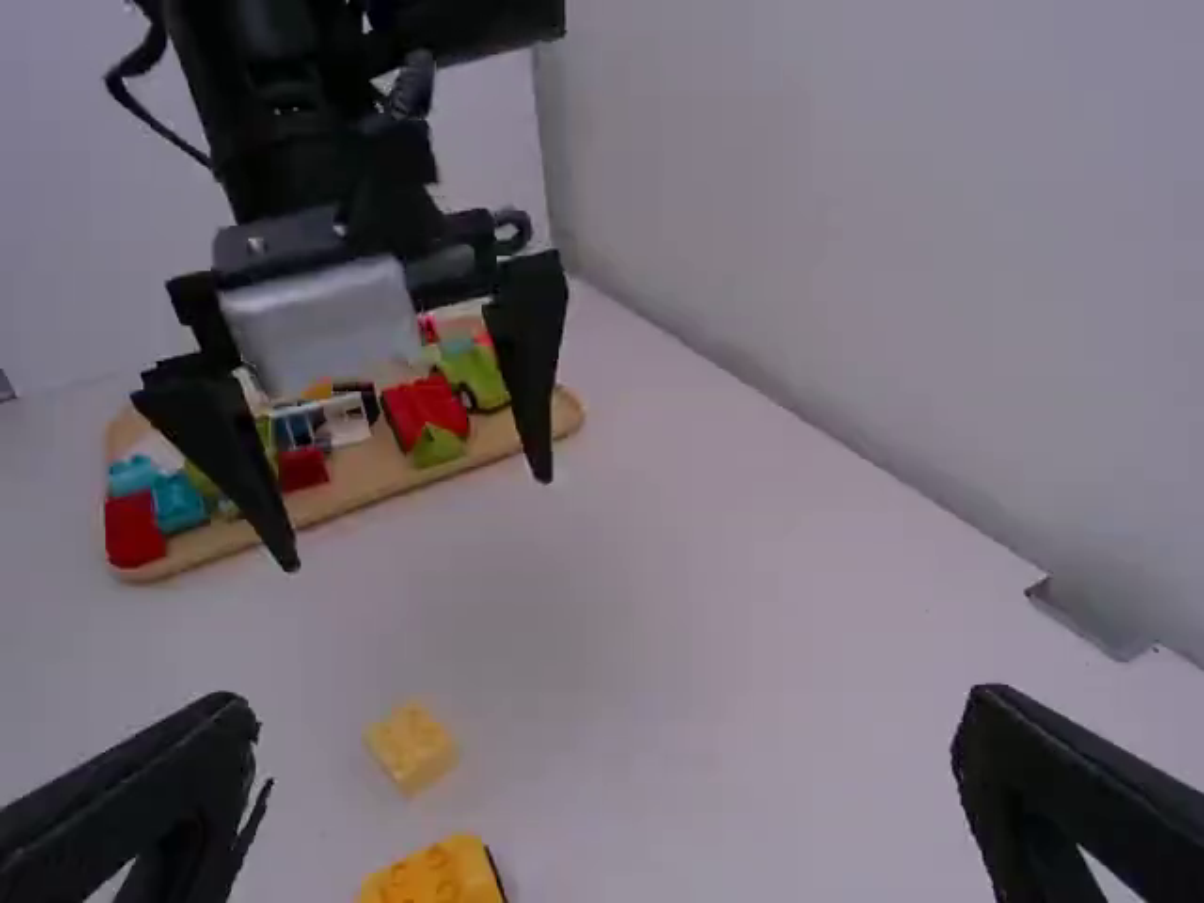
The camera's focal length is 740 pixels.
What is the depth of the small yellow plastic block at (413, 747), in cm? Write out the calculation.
True size ≈ 4.0 cm
Edges: (390, 717), (437, 778)
Apparent size = √((437 - 390)² + (778 - 717)²) = 77 px
Depth = focal length · true size / apparent size = 740 · 4.0 / 77 = 38.4 cm
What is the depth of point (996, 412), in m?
0.494
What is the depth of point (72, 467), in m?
0.638
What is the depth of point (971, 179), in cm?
45.6
